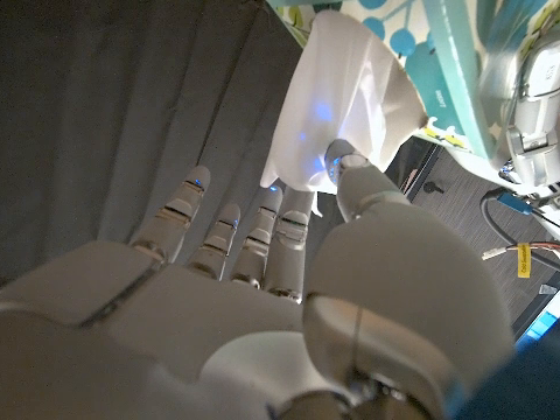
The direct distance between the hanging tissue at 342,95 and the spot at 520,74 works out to 113 mm.
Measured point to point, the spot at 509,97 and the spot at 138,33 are 603 mm apart.
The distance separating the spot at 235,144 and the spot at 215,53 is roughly 191 mm.
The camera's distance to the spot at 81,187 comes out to 577 mm.
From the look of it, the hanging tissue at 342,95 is 116 mm from the camera.
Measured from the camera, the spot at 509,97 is 146 mm away.
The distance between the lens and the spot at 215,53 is 587 mm.
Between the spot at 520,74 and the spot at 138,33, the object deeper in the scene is the spot at 138,33.
